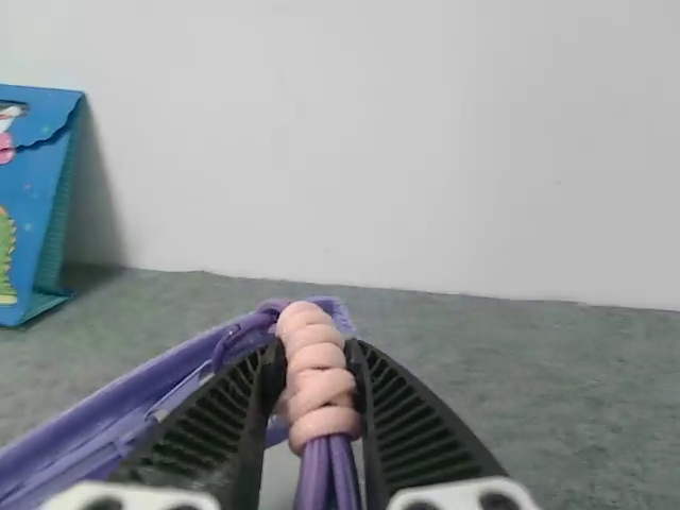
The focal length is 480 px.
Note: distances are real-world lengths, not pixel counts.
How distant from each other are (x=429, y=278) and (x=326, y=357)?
43.4 centimetres

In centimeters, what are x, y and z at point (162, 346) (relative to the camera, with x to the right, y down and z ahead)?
(-18.4, 8.9, 47.0)

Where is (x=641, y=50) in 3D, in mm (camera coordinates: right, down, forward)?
(250, -177, 413)

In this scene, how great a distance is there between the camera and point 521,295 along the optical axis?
52.4 cm

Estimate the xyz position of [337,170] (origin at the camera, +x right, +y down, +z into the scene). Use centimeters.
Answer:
(-1.4, -9.2, 51.3)

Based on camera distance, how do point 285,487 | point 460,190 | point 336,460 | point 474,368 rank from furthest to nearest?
1. point 460,190
2. point 474,368
3. point 285,487
4. point 336,460

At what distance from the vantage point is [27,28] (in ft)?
1.731

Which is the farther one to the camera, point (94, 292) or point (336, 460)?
point (94, 292)

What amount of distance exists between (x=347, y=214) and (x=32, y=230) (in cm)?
33.9

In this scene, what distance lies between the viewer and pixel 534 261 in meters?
0.505

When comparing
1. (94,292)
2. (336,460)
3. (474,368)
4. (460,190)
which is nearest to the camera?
(336,460)

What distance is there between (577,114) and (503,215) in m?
0.114

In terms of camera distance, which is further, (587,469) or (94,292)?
(94,292)

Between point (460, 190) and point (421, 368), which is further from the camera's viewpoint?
point (460, 190)

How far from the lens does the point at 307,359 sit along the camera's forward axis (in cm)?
11.5

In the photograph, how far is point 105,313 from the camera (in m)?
0.528

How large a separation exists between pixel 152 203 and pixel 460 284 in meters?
0.377

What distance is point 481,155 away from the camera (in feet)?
1.560

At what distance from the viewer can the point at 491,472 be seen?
79mm

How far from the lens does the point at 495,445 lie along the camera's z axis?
348 mm

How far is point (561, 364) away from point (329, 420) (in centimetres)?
37.4

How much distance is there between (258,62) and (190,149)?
0.128 meters

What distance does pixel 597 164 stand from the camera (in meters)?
0.456
